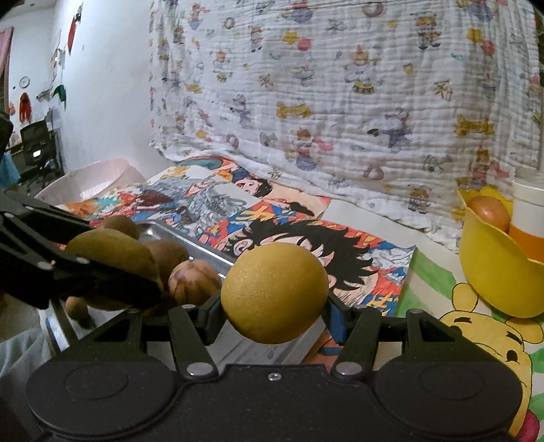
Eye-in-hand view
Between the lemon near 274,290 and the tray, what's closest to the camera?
The lemon is nearer the lens.
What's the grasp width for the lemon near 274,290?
Around 1.9 inches, I'd say.
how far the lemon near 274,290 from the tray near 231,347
roughly 4.5 inches
